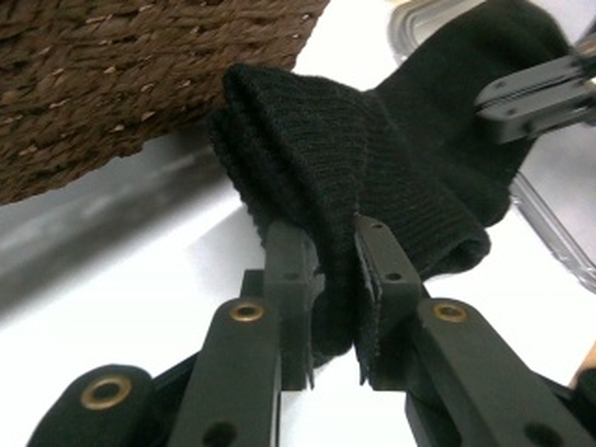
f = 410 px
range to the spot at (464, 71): 19 cm
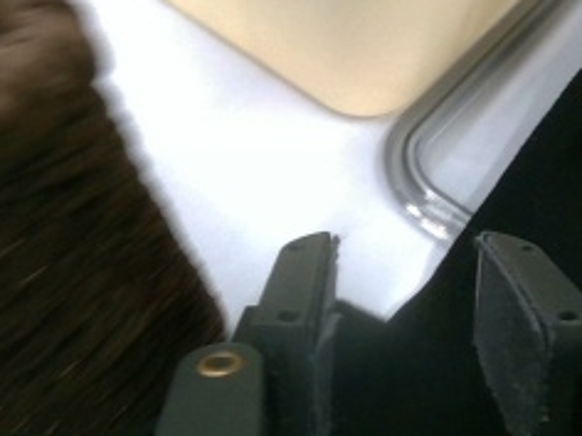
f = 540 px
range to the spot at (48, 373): 10 cm
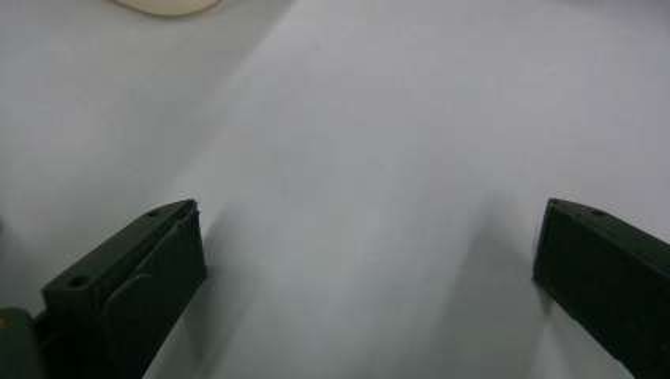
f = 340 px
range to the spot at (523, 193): 10 cm
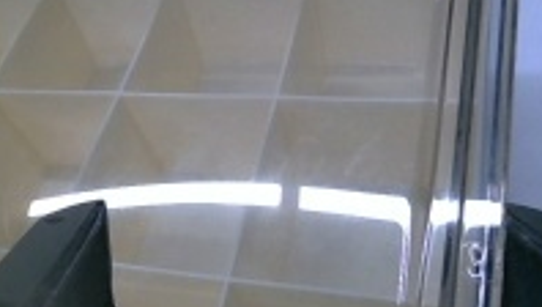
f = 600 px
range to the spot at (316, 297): 15 cm
